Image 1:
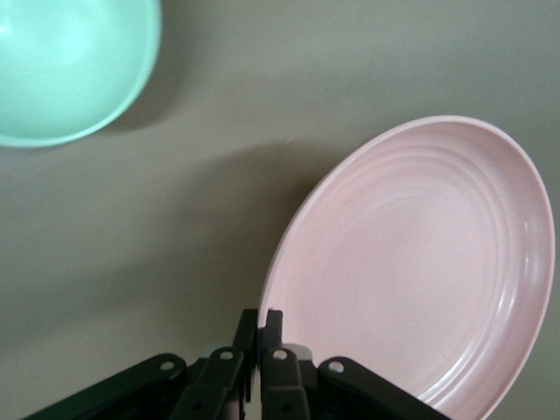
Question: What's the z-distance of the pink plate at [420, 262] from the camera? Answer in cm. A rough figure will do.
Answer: 22 centimeters.

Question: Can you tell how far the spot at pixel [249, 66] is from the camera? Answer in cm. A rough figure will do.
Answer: 24 centimeters.

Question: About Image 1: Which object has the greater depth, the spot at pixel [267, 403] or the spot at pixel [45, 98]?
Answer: The spot at pixel [45, 98].

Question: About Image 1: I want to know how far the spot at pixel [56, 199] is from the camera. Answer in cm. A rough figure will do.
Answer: 23 centimeters.

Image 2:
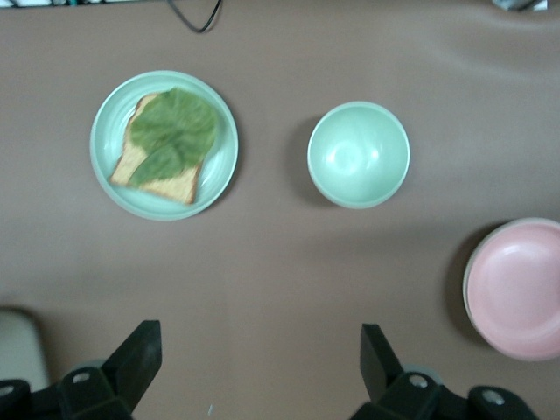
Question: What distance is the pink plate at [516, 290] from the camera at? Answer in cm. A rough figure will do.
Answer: 49 centimeters.

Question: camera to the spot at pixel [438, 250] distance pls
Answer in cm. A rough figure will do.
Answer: 51 centimeters.

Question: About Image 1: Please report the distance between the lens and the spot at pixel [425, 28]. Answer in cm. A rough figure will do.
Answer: 27 centimeters.

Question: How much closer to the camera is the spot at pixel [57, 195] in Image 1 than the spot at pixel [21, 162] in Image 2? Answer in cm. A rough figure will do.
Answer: 24 centimeters.

